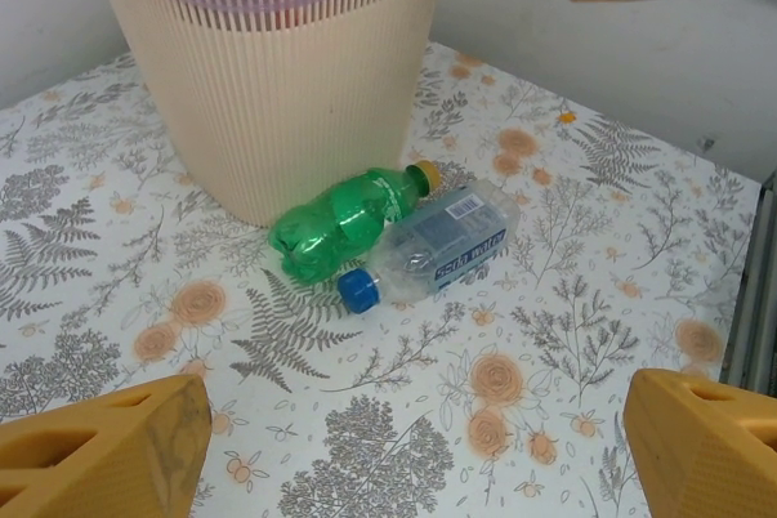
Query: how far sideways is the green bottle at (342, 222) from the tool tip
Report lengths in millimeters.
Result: Something like 56 mm left.
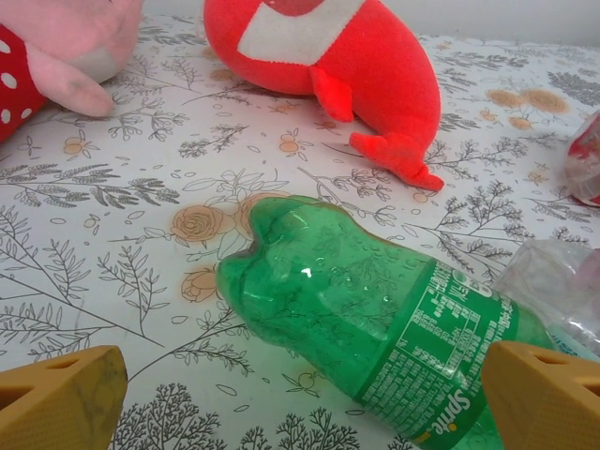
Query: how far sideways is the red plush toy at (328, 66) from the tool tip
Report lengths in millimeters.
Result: Something like 17 mm right.
